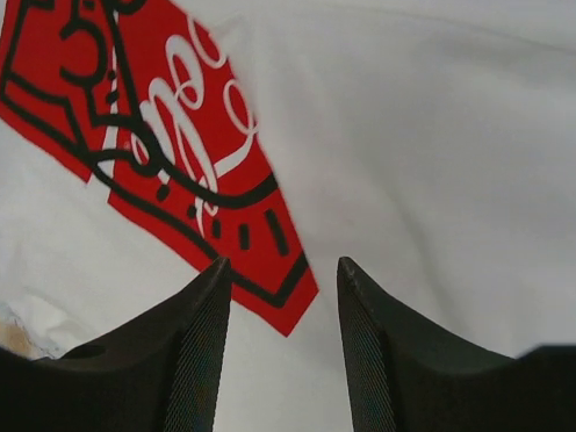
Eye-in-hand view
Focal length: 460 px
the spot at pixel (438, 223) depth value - 20.5 cm
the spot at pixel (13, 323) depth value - 33.6 cm
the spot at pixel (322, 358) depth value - 23.9 cm
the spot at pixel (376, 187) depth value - 21.3 cm
